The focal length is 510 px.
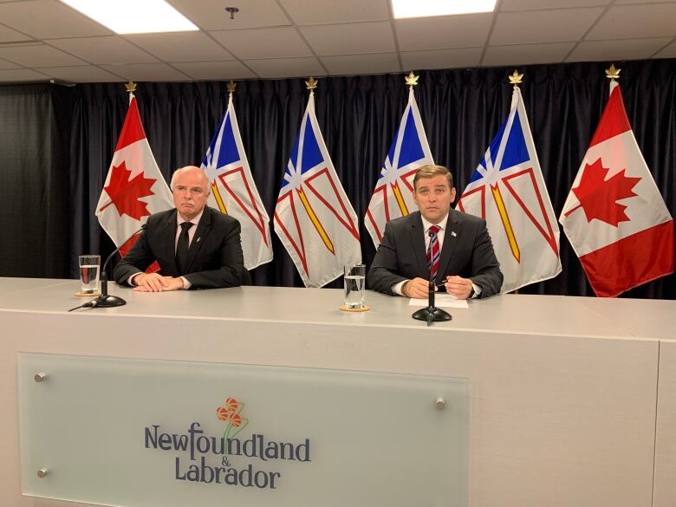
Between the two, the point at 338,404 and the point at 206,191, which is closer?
the point at 338,404

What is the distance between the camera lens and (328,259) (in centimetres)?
445

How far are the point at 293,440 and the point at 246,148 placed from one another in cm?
373

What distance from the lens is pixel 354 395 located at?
1404 mm

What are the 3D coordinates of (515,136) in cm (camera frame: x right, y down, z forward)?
(143, -95, 412)

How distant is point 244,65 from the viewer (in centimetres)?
423

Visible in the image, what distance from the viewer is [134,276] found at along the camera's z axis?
225cm

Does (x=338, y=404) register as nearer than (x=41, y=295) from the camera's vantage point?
Yes

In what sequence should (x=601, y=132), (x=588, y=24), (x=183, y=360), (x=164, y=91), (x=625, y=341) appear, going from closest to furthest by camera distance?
1. (x=625, y=341)
2. (x=183, y=360)
3. (x=588, y=24)
4. (x=601, y=132)
5. (x=164, y=91)

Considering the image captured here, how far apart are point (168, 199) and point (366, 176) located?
1816 mm

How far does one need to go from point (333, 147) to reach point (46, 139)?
278 centimetres

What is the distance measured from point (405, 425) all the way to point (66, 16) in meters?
3.32

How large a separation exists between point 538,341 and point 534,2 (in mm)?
2467

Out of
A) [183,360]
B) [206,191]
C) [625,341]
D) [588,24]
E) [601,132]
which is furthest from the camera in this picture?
[601,132]

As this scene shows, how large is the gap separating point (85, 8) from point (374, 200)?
246 centimetres

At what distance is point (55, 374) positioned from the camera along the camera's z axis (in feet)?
5.20

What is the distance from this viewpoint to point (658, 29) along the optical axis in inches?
134

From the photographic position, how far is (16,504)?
1.65m

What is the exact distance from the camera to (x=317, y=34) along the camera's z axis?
351 centimetres

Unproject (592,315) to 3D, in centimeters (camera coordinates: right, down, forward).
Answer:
(80, 19, 160)

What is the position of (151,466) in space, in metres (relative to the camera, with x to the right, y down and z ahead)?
(-0.56, 0.64, 1.52)

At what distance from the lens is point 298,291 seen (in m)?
2.15

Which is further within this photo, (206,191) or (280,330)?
(206,191)
